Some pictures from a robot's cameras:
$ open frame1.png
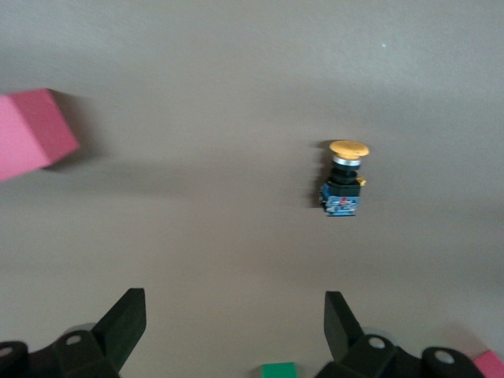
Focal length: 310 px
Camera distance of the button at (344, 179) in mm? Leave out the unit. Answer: 315
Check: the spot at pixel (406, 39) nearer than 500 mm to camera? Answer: Yes
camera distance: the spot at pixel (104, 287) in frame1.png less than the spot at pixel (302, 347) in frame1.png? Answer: Yes
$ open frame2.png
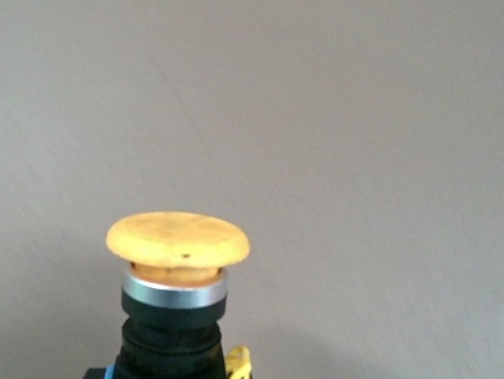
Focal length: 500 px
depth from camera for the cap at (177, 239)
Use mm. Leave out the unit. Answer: 125
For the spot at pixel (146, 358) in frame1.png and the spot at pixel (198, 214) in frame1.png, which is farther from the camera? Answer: spot at pixel (146, 358) in frame1.png
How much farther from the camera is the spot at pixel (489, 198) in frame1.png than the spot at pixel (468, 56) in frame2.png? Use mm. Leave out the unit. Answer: 97
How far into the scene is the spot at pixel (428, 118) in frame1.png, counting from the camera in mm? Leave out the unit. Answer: 329
